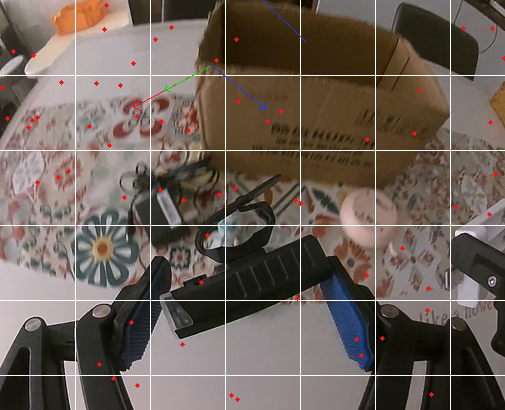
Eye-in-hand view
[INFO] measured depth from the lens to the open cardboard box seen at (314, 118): 0.208 m.
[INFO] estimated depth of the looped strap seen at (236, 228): 0.252 m.
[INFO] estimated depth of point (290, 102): 0.194 m.
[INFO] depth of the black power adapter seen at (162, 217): 0.244 m.
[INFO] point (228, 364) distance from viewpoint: 0.214 m.
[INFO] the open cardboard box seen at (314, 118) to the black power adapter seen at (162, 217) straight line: 0.170 m.
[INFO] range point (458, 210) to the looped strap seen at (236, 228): 0.342 m.
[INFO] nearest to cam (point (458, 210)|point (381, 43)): Point (381, 43).
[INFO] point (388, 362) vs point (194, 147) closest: Point (388, 362).
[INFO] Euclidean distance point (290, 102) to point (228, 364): 0.242 m.
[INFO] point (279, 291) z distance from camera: 0.099 m.
